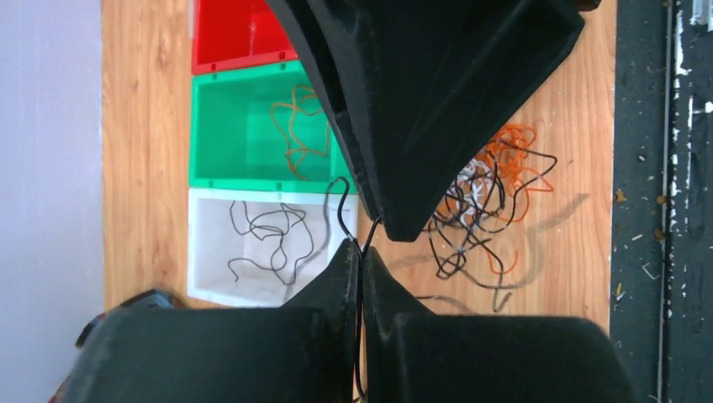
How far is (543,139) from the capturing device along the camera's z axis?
1.041 ft

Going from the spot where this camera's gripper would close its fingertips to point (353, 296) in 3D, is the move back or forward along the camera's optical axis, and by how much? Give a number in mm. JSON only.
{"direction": "back", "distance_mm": 59}

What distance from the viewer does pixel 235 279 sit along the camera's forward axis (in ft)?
1.429

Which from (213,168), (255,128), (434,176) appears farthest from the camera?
(255,128)

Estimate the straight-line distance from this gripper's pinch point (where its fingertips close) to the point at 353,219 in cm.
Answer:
21.3

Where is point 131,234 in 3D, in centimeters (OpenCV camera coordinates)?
(-36.3, 4.6, 56.4)

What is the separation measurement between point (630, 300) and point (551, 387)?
1.138ft

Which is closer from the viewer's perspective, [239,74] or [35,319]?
[239,74]

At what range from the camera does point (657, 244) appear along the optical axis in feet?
0.960

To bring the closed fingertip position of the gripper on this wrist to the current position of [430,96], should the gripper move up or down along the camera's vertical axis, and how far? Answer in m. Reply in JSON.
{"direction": "up", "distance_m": 0.045}

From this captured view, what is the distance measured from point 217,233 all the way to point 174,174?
163 millimetres

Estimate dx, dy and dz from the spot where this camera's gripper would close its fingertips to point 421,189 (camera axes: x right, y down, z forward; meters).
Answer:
(0.018, -0.023, -0.043)

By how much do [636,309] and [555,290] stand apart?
0.204ft

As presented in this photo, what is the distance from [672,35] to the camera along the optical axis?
0.918 feet

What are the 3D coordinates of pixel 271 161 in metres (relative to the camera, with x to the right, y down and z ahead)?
(-0.111, -0.053, 0.440)

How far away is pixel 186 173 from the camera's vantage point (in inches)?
20.07

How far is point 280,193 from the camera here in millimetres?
341

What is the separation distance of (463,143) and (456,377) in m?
0.083

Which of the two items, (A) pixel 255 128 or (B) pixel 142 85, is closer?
(A) pixel 255 128

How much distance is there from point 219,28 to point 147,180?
26.6 centimetres

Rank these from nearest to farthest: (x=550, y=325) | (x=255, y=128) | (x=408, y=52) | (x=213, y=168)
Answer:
(x=550, y=325) → (x=408, y=52) → (x=213, y=168) → (x=255, y=128)

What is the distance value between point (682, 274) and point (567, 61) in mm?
193

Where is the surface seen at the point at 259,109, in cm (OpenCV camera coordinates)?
(-12.8, -11.8, 44.7)

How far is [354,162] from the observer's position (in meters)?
0.113

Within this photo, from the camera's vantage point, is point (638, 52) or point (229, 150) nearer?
point (638, 52)

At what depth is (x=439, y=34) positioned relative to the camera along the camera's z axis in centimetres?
8.1

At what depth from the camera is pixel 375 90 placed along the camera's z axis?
0.256 feet
